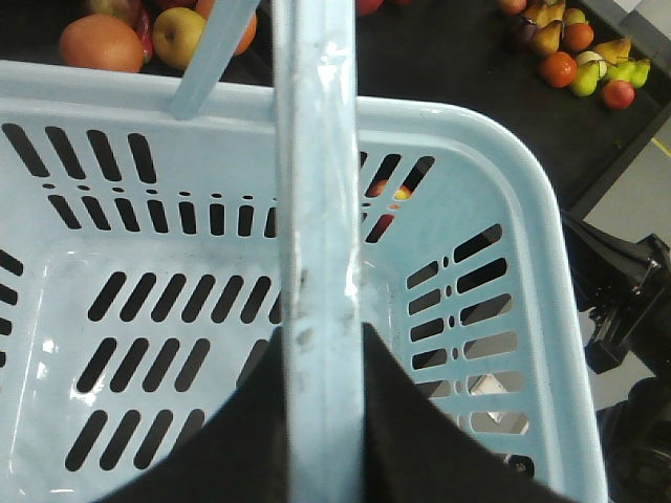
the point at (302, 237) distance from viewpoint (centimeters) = 9
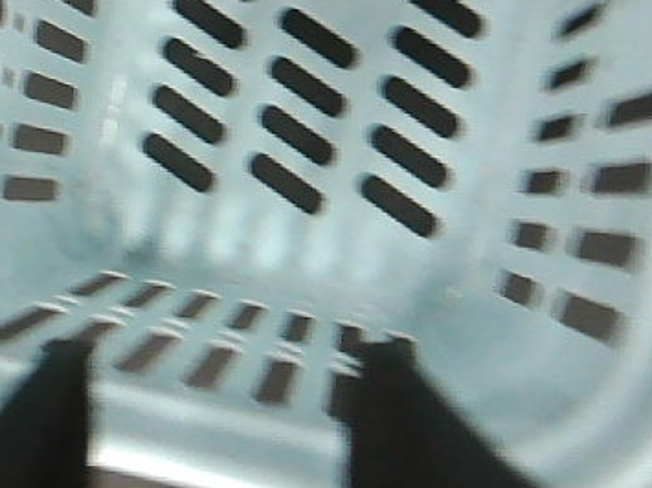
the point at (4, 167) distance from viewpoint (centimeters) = 26
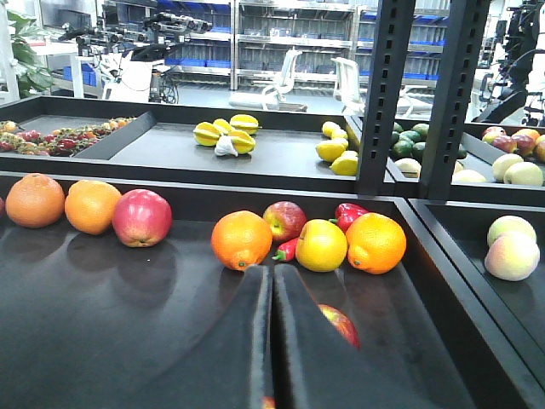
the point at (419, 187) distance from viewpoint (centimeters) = 87
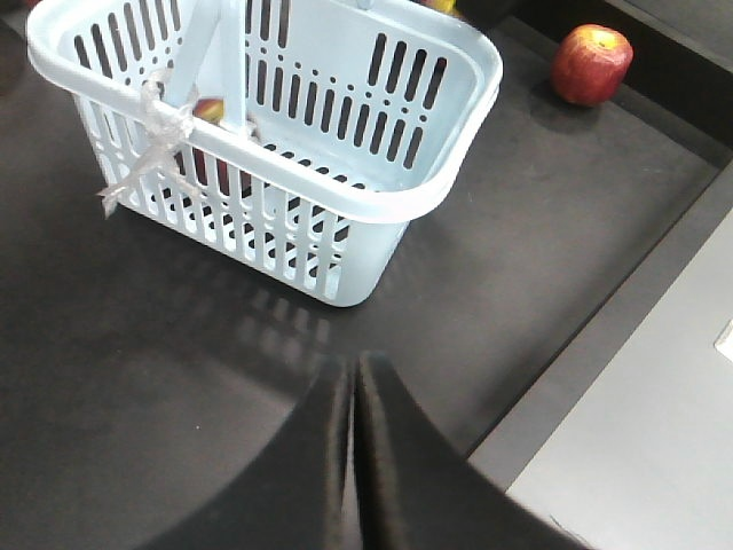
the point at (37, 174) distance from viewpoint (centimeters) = 47
